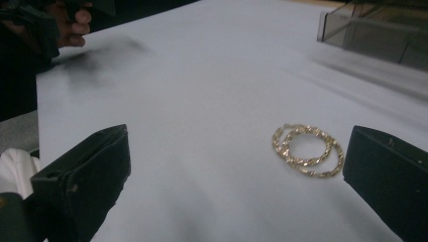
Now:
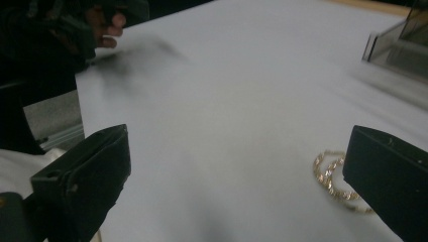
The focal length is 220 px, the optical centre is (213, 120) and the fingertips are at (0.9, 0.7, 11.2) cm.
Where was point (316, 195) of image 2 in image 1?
[273, 164]
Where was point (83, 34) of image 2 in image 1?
[44, 23]
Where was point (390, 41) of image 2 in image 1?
[344, 19]
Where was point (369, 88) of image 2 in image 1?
[328, 69]
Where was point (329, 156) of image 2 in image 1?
[287, 129]
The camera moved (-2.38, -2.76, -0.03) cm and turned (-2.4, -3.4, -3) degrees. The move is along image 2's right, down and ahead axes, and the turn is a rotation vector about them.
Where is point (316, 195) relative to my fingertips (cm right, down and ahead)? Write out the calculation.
Same point in image 1: (273, 164)
Lens distortion: small
Without the rotation = (273, 164) rotated by (2.4, 3.4, 3) degrees = (285, 159)
Parallax in y = 159 - 195 = -36 px
Pixels from centre = 159 - 120 = 39 px
Depth = (focal length × move down - pixels from centre × move ahead) / parallax = (220 × (-2.76) - 39 × (-0.03)) / (-36) = (-607.2 - (-1.17)) / (-36) = -606.03 / (-36) = 16.8 cm
Right of the camera = (x - centre x) × depth / focal length = (316 - 213) × 16.8 / 220 = 7.9 cm
Down from the camera = (y - centre y) × depth / focal length = (195 - 120) × 16.8 / 220 = 5.7 cm
From the fingertips = (right, down, depth) - fingertips = (7.9, 5.7, 16.8) - (0.9, 0.7, 11.2) = (7.0, 5.0, 5.6) cm
Would closing now pinch that exact spot? no
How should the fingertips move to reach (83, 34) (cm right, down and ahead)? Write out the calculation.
Same point in image 1: (44, 23)
Lens distortion: small
Without the rotation = (44, 23) rotated by (2.4, 3.4, 3) degrees = (66, 8)
Parallax in y = 8 - 34 = -26 px
Pixels from centre = 8 - 120 = -112 px
Depth = (focal length × move down - pixels from centre × move ahead) / parallax = (220 × (-2.76) - (-112) × (-0.03)) / (-26) = (-607.2 - 3.36) / (-26) = -610.56 / (-26) = 23.5 cm
Right of the camera ≈ -14.1 cm
Down from the camera ≈ -9.3 cm
From the fingertips = (right, down, depth) - fingertips = (-14.1, -9.3, 23.5) - (0.9, 0.7, 11.2) = (-15.0, -10.0, 12.3) cm
Would closing now pinch that exact spot? no
